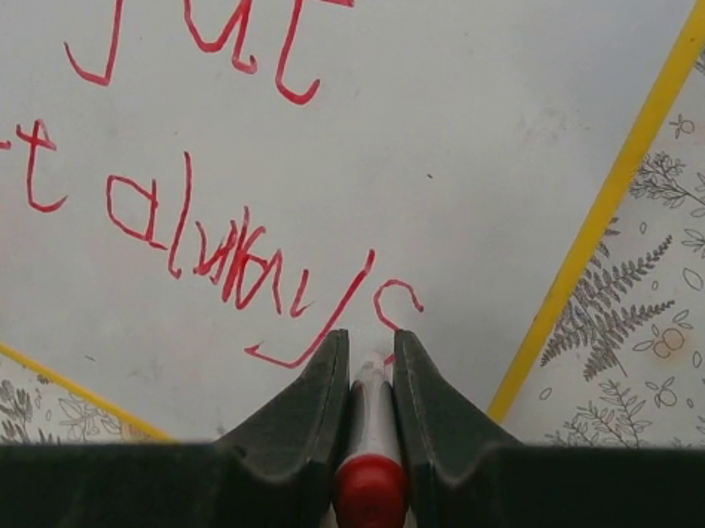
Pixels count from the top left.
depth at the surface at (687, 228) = 24.3cm
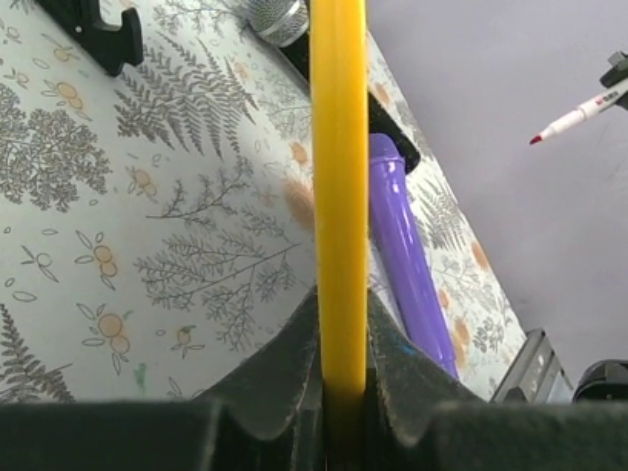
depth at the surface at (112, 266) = 30.2cm
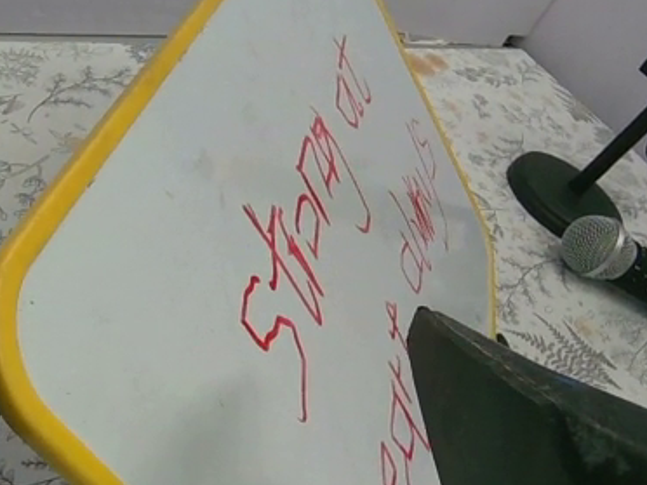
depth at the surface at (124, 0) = 53.0cm
